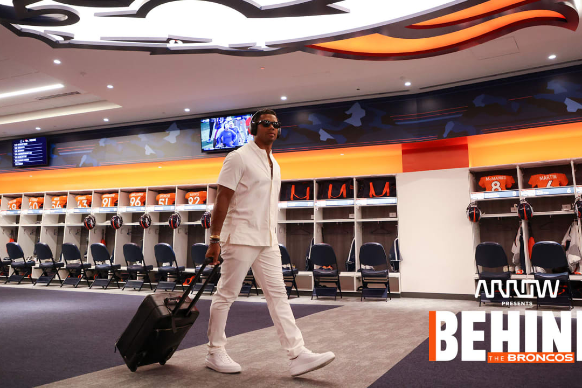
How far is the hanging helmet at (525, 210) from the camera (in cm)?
581.6
